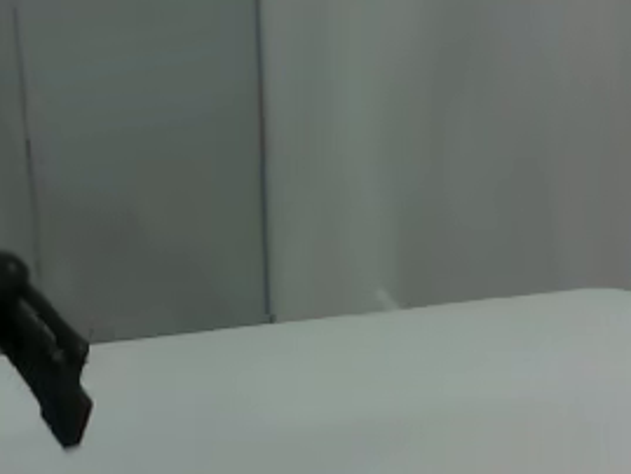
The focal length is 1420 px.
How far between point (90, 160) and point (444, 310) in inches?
45.06

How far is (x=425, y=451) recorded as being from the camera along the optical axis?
27.41 inches

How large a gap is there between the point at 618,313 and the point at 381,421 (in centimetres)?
21.6

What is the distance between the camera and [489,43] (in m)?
1.394

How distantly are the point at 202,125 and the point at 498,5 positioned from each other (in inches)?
27.12

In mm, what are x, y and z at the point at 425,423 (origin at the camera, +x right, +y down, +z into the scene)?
(56, 95, 728)

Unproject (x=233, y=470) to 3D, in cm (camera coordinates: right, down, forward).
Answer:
(-3.9, 11.2, 67.3)

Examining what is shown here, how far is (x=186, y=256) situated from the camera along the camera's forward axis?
204.4 centimetres

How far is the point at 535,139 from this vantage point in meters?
1.335

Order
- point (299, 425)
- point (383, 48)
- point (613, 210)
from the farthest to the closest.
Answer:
1. point (383, 48)
2. point (613, 210)
3. point (299, 425)

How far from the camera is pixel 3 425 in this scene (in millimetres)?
714

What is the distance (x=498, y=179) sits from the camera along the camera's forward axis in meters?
1.412

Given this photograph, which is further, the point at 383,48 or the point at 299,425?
the point at 383,48

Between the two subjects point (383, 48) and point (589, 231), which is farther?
point (383, 48)

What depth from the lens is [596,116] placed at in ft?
4.067

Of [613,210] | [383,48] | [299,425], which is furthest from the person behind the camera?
[383,48]

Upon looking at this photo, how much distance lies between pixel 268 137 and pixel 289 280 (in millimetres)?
206

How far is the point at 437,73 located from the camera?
1.504 metres

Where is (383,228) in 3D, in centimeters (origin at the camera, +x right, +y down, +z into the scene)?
(8.0, -1.0, 168.9)

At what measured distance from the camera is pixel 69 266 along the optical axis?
198.5cm

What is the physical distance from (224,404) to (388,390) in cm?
9.0

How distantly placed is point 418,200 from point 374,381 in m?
0.827
